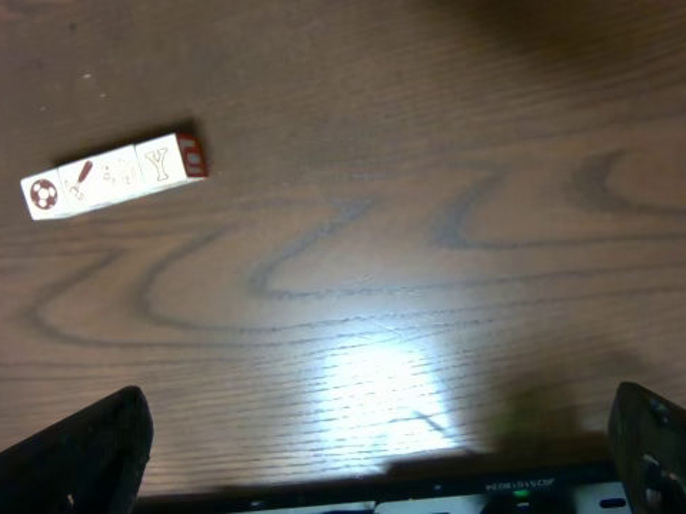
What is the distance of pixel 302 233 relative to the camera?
0.326m

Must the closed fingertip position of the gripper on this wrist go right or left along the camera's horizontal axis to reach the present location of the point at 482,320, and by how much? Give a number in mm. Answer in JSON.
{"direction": "right", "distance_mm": 89}

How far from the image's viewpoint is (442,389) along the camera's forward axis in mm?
322

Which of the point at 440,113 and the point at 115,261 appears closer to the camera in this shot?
the point at 440,113

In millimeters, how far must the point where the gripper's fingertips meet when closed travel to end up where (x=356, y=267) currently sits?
229

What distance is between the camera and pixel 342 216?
1.046ft

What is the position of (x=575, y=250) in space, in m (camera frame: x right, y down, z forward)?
(0.151, -0.004, 0.292)

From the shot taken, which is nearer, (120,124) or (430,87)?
(430,87)

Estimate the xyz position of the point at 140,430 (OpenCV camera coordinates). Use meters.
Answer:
(-0.040, 0.035, 0.095)

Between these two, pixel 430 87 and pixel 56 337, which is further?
pixel 56 337

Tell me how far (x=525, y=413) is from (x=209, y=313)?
0.237 metres

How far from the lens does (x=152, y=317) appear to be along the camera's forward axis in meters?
0.359

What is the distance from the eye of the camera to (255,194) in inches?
12.96

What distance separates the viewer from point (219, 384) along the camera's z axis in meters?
0.356

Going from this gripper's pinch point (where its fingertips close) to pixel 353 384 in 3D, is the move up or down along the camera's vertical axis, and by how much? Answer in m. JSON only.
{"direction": "down", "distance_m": 0.058}

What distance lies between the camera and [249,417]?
35.5cm

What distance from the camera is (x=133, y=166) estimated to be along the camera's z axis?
31.1 cm

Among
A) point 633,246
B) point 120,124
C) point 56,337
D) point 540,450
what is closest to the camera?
point 633,246

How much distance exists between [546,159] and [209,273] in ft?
0.805

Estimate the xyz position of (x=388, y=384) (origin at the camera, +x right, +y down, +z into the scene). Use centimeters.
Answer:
(3.3, 9.1, 32.9)

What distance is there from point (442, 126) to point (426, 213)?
5.7 centimetres

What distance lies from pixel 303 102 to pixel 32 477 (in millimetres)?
281

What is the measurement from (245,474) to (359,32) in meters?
0.332

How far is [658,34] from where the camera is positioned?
265mm

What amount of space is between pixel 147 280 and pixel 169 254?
0.027 meters

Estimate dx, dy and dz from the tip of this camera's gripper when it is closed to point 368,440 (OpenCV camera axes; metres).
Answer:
(0.013, 0.100, 0.244)

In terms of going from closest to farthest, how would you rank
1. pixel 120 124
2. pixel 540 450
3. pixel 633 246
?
pixel 633 246, pixel 540 450, pixel 120 124
